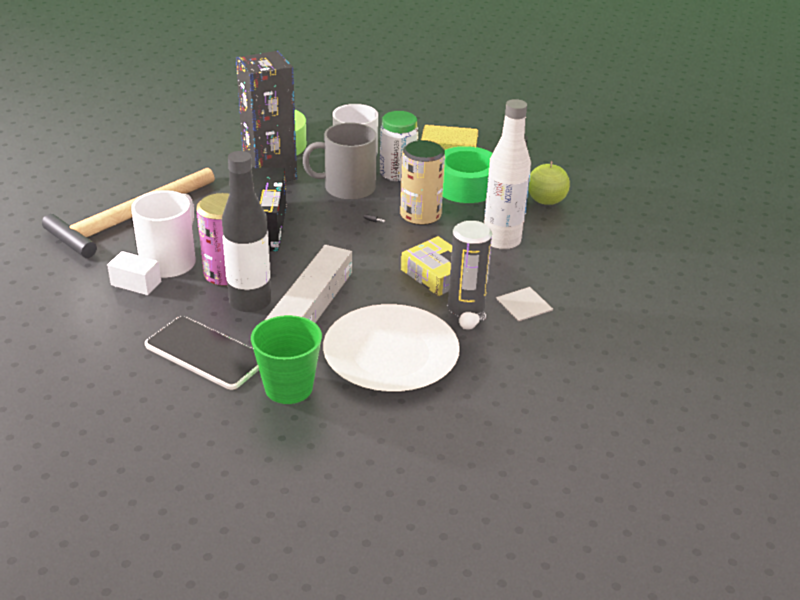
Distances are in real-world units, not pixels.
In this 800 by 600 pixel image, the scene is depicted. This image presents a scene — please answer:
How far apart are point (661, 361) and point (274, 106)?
0.73 m

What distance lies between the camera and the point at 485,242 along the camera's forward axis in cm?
133.2

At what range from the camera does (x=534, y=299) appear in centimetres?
144.5

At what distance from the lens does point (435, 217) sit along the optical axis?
5.238ft

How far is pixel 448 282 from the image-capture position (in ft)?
4.74

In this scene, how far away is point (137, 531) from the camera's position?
1087 millimetres

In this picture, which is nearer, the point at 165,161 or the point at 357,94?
the point at 165,161

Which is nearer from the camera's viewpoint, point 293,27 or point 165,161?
point 165,161

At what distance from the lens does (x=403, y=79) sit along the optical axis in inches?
80.24

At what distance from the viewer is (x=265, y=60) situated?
62.83 inches

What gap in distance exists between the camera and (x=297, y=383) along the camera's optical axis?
48.51 inches

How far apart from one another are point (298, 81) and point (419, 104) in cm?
25.9

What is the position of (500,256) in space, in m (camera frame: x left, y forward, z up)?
(-0.155, 1.535, 0.067)

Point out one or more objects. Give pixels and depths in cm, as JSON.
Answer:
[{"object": "jar", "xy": [394, 141], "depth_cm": 165.5}, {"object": "phone", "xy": [205, 352], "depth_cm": 131.9}]

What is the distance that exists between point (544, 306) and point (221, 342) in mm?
459

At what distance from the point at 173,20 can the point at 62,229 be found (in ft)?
2.98

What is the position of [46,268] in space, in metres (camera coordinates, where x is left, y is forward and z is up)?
(0.522, 1.473, 0.047)
